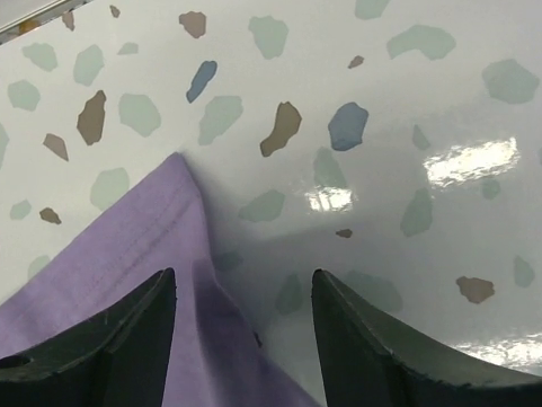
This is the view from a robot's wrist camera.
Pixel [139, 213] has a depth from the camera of 166 mm.
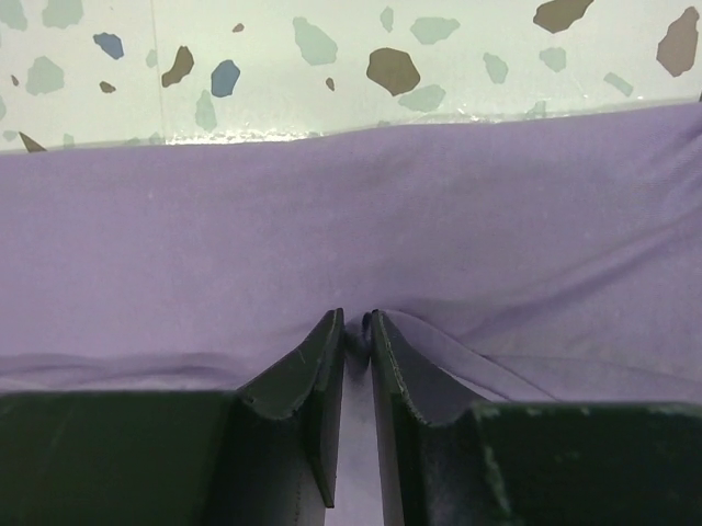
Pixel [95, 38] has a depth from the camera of 188 mm.
